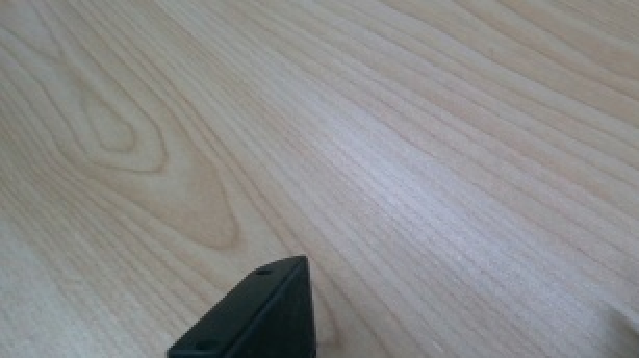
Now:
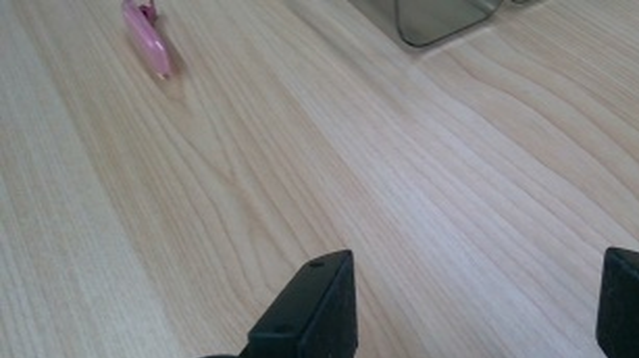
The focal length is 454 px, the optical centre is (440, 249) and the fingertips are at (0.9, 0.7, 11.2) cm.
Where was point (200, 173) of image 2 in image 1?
[23, 57]
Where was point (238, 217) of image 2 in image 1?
[68, 90]
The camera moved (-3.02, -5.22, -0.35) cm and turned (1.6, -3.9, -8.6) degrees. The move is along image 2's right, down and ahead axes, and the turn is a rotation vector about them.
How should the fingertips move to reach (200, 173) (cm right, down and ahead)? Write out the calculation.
In image 1: (23, 57)
Lens distortion: small
With the camera's turn undone = (23, 57) rotated by (-1.6, 3.9, 8.6) degrees = (111, 28)
Disparity in y = 28 − 173 = -145 px
Pixels from centre = 28 − 249 = -221 px
Depth = (focal length × move down − pixels from centre × move ahead) ÷ disparity = (454 × (-5.22) − (-221) × (-0.35)) ÷ (-145) = (-2369.88 − 77.35) ÷ (-145) = -2447.23 ÷ (-145) = 16.9 cm
Right of the camera = (x − centre x) × depth ÷ focal length = (200 − 440) × 16.9 ÷ 454 = -8.9 cm
Down from the camera = (y − centre y) × depth ÷ focal length = (173 − 249) × 16.9 ÷ 454 = -2.8 cm
From the fingertips = (right, down, depth) − fingertips = (-8.9, -2.8, 16.9) − (0.9, 0.7, 11.2) = (-9.8, -3.5, 5.7) cm
Between the fingers? no
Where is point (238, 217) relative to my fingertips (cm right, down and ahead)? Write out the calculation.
In image 1: (68, 90)
Lens distortion: small
With the camera's turn undone = (68, 90) rotated by (-1.6, 3.9, 8.6) degrees = (145, 63)
Disparity in y = 63 − 217 = -154 px
Pixels from centre = 63 − 249 = -186 px
Depth = (focal length × move down − pixels from centre × move ahead) ÷ disparity = (454 × (-5.22) − (-186) × (-0.35)) ÷ (-154) = (-2369.88 − 65.1) ÷ (-154) = -2434.98 ÷ (-154) = 15.8 cm
Right of the camera = (x − centre x) × depth ÷ focal length = (238 − 440) × 15.8 ÷ 454 = -7.0 cm
Down from the camera = (y − centre y) × depth ÷ focal length = (217 − 249) × 15.8 ÷ 454 = -1.1 cm
From the fingertips = (right, down, depth) − fingertips = (-7.0, -1.1, 15.8) − (0.9, 0.7, 11.2) = (-7.9, -1.8, 4.6) cm
Between the fingers? no
